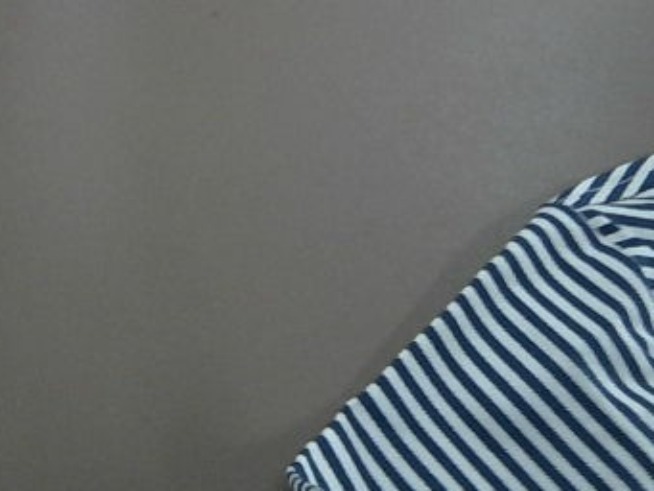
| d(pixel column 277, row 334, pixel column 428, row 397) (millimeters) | 44 |
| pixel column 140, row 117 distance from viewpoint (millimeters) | 270 |
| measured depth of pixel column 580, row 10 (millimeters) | 311 |
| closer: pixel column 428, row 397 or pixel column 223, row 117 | pixel column 428, row 397 |
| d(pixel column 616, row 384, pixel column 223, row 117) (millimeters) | 137 |
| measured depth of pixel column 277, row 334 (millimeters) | 244 |
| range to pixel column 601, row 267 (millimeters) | 249 |
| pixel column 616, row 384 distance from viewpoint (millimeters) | 236 |
